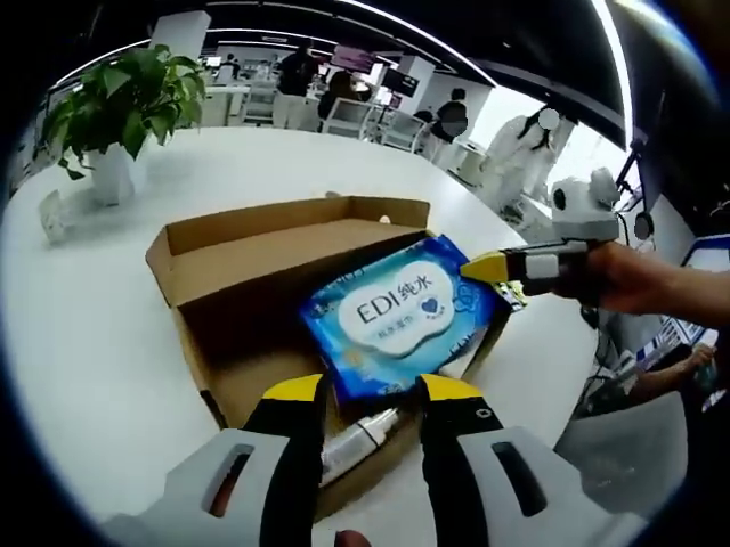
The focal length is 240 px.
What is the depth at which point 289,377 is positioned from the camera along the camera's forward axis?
19.7 cm

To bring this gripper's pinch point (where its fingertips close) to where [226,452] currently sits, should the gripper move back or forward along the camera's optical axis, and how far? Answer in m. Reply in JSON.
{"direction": "back", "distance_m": 0.082}

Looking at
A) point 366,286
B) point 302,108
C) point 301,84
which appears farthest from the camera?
point 302,108

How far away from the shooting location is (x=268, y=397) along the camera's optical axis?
81 millimetres

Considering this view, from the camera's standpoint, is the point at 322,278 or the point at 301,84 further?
the point at 301,84

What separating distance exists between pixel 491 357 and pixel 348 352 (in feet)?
0.763

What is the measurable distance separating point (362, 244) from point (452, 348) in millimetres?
129

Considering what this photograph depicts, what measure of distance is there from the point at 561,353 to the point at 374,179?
0.634m

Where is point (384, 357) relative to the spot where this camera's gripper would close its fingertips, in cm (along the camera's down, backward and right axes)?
(1.5, -5.2, 1.1)

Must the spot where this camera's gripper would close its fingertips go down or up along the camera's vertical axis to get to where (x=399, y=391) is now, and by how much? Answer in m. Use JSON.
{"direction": "down", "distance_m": 0.040}

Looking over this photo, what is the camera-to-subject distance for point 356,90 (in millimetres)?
2033

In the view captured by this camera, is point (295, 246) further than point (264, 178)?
No

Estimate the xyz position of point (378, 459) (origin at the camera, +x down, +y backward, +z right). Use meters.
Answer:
(0.167, -0.166, 0.004)

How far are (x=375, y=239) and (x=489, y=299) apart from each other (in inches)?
5.23

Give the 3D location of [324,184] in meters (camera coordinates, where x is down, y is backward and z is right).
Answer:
(-0.198, -0.511, -0.112)

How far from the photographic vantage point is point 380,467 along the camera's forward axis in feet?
0.525

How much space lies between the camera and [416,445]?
0.185 meters

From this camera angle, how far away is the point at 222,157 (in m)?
0.471

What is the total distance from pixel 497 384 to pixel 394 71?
13.172ft

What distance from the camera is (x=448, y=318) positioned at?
197mm

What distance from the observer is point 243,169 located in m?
0.455

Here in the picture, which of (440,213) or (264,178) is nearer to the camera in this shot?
(264,178)

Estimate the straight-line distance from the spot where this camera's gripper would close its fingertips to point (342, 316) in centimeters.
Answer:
7.5

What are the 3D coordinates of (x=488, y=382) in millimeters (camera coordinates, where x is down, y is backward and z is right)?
(146, -267, 151)

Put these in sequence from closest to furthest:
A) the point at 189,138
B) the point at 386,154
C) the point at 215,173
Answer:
the point at 215,173, the point at 189,138, the point at 386,154

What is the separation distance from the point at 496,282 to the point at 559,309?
47.7 cm

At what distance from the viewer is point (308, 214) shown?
0.350 metres
